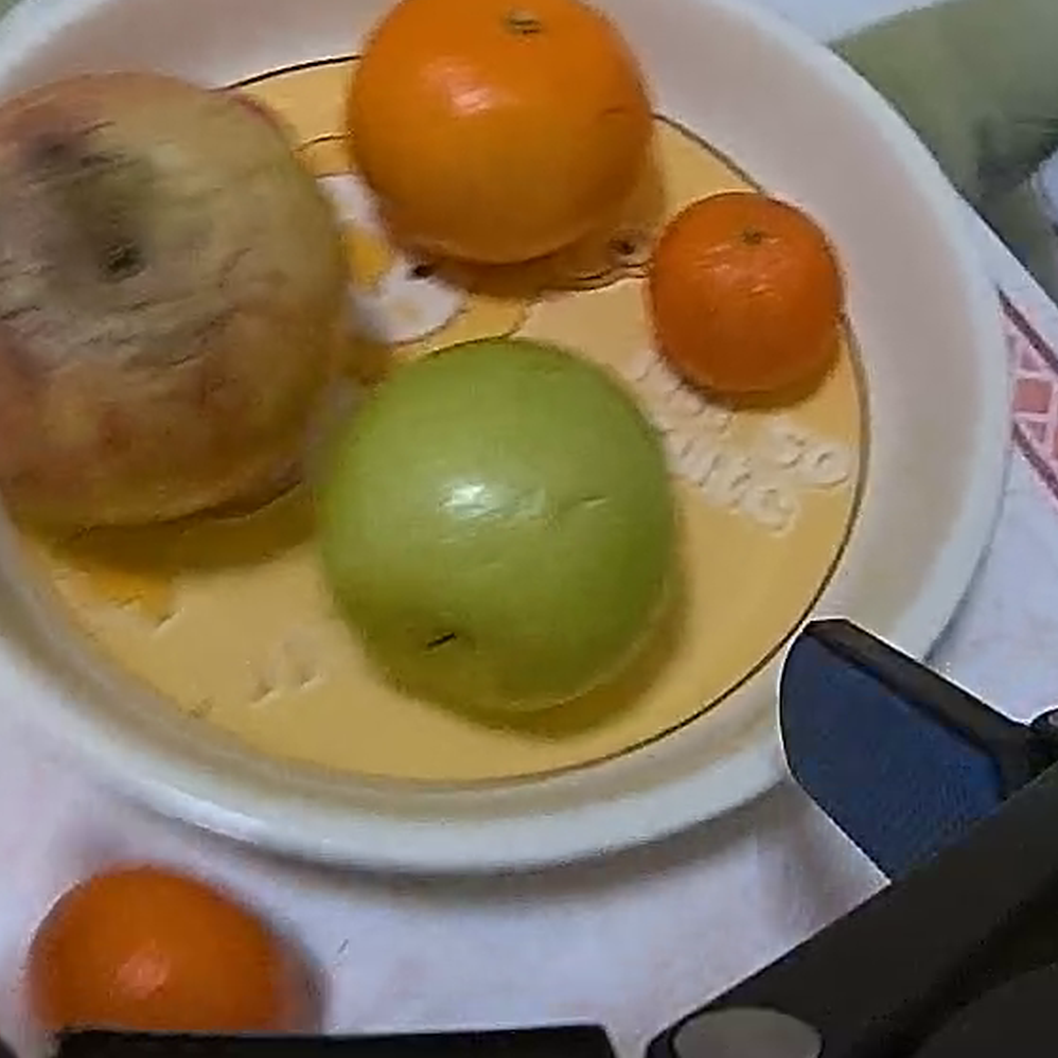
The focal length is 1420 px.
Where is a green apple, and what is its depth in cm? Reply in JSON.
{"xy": [493, 517], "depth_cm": 19.1}
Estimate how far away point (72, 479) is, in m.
0.199
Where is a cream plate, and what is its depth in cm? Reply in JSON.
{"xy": [939, 211], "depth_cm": 24.6}
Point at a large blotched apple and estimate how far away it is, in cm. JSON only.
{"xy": [116, 298], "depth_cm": 19.8}
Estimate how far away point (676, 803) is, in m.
0.180
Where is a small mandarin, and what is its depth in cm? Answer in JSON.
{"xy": [744, 294], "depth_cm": 23.8}
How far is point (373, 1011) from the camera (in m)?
0.194
